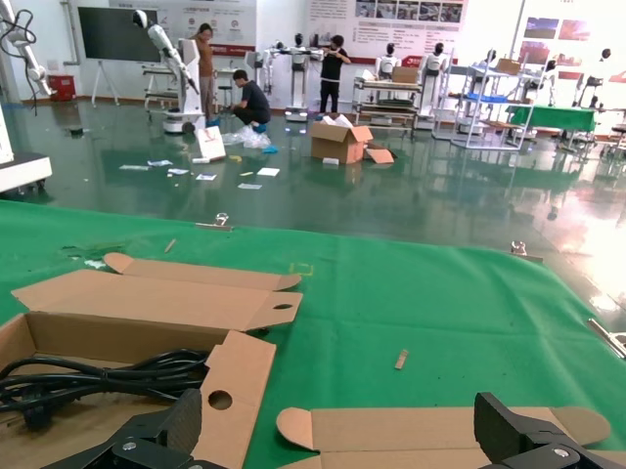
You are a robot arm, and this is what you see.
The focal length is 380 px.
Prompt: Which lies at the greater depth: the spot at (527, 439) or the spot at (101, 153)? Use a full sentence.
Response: Of the spot at (527, 439) and the spot at (101, 153), the more distant from the viewpoint is the spot at (101, 153).

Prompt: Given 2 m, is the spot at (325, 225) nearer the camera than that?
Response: No.

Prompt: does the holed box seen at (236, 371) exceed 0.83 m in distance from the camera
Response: No.

